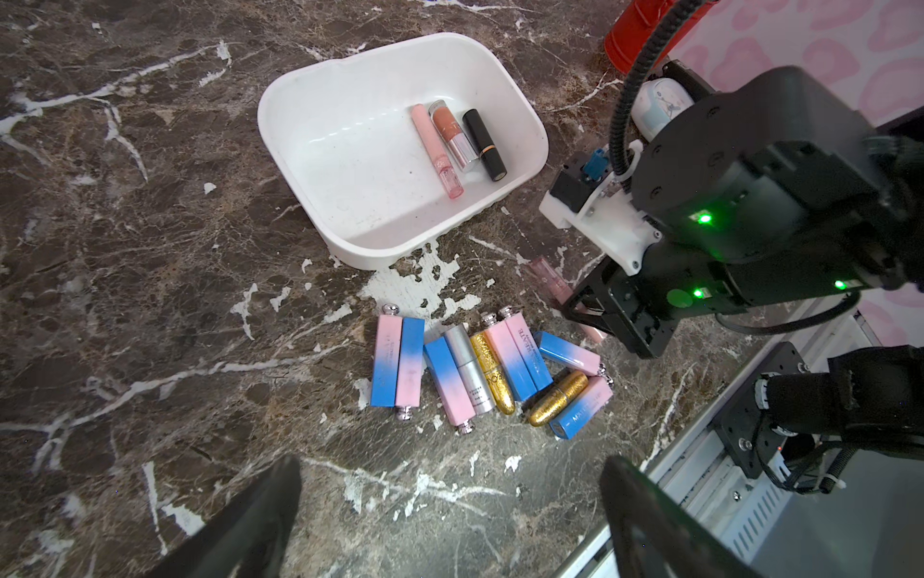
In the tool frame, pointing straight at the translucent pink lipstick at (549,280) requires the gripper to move down.
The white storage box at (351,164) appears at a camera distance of 32 cm.
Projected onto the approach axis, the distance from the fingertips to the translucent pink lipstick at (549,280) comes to 26 cm.
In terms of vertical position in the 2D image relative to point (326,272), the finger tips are further down.
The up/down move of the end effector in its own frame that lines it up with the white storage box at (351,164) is 4 cm up.
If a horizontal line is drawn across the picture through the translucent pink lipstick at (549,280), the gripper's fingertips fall below it.
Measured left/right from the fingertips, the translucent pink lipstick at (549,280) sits 11 cm right.
